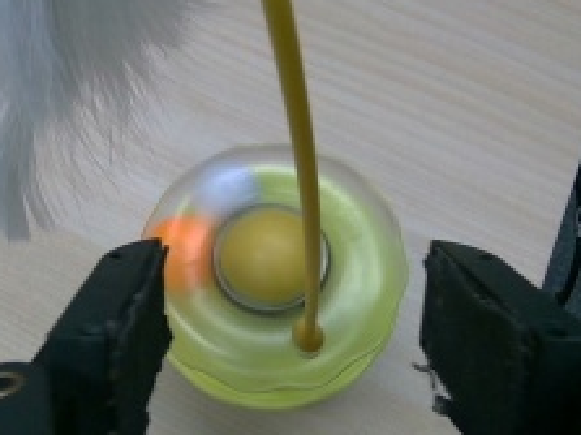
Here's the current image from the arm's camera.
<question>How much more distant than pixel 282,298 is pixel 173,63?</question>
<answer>9.8 cm</answer>
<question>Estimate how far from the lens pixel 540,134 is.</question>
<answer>27.8 cm</answer>
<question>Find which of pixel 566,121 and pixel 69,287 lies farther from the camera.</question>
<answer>pixel 566,121</answer>
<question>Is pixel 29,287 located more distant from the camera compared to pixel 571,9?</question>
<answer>no</answer>
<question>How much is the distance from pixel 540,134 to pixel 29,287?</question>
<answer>23.9 cm</answer>
